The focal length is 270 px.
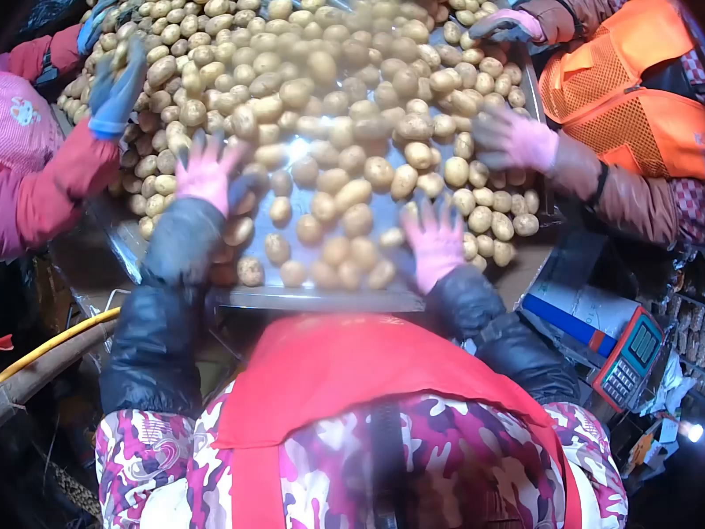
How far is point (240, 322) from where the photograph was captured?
684 mm

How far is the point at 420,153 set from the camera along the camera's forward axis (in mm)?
408

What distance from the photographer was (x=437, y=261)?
0.413 meters

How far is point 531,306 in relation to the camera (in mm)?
868

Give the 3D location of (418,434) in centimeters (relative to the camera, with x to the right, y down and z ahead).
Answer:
(3.7, 9.6, 12.9)

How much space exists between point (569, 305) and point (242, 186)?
1.068 m

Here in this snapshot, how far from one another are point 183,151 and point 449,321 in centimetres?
47.8

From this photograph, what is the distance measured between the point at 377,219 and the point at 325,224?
0.100 metres

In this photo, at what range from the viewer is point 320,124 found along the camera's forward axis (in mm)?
399

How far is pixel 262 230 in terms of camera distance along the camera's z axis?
0.462m

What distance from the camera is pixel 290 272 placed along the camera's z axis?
17.76 inches

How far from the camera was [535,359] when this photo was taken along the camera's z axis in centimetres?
27.1

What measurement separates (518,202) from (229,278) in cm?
57.4

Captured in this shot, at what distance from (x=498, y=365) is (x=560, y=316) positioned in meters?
0.698

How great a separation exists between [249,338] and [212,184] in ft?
1.489

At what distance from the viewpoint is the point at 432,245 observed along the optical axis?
1.383 ft

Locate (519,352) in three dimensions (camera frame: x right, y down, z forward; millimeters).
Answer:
(216, 114, 289)

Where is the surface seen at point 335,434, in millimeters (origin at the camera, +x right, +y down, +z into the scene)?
(-10, 98, 134)
